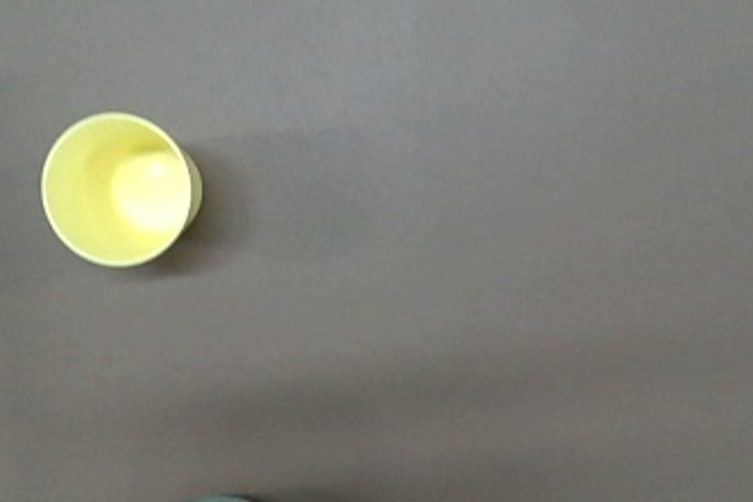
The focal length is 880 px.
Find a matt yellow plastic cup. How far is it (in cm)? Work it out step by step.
Position in the image: (121, 187)
Edge pixels: (64, 241), (168, 137)
Span in the image = √((168 - 64)² + (241 - 137)²) = 147 px
Real span ≈ 8.5 cm
Depth = focal length × real span / span in the image = 880 × 8.5 / 147 = 50.9 cm
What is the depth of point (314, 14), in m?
0.504
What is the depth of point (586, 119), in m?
0.512
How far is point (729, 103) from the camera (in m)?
0.510
